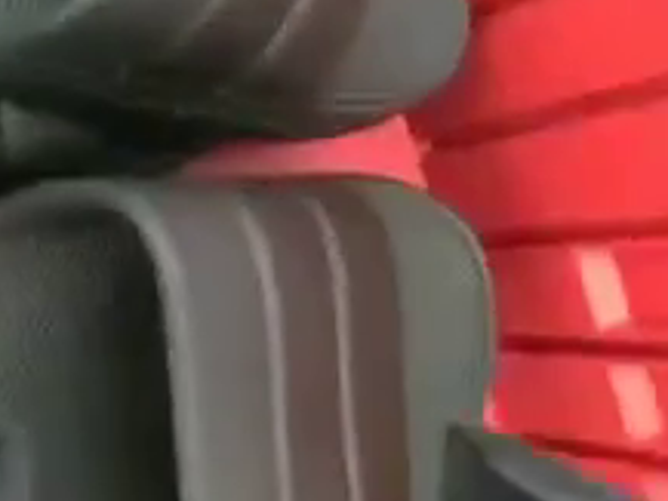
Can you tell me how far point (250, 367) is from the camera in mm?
156

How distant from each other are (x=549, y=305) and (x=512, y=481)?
20.0cm

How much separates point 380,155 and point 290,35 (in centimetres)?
10.1

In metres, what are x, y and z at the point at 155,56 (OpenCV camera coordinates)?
(-0.032, -0.035, 0.177)

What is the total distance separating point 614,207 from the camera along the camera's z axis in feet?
0.85

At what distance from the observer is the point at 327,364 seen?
17.6cm

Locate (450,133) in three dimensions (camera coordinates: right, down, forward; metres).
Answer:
(0.031, -0.033, 0.296)

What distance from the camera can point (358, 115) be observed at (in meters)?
0.24

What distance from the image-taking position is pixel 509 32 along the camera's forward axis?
0.880 feet

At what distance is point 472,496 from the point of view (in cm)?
9.9

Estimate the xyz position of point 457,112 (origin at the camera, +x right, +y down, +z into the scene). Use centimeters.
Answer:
(3.3, -3.9, 29.2)

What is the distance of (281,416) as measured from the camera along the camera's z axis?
16.3cm

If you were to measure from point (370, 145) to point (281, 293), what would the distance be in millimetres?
135

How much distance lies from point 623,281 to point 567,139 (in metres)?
0.04

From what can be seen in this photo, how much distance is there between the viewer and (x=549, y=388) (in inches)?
11.64

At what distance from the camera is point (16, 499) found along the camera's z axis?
90 mm
